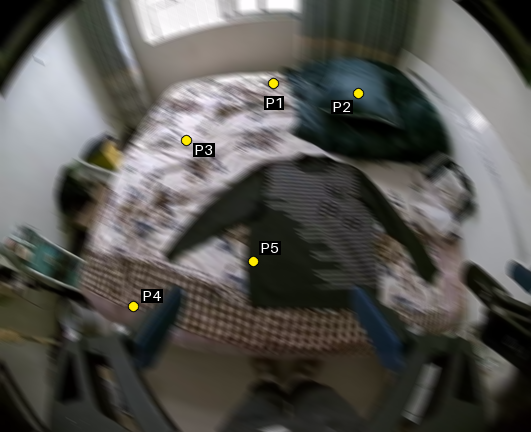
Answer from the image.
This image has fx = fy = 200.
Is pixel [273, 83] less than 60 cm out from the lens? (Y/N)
N.
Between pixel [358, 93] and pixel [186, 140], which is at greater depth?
Between pixel [358, 93] and pixel [186, 140], the more distant from the lens is pixel [186, 140].
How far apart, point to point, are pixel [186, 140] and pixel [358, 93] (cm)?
Pixel [186, 140] and pixel [358, 93] sit about 88.2 cm from each other.
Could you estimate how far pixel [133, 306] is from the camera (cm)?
The camera is separated from pixel [133, 306] by 56.7 cm.
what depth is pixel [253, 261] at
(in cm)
The photo places pixel [253, 261] at a depth of 64.4 cm.
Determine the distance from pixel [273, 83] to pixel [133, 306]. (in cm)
distance from pixel [273, 83] to pixel [133, 306] is roughly 146.4 cm
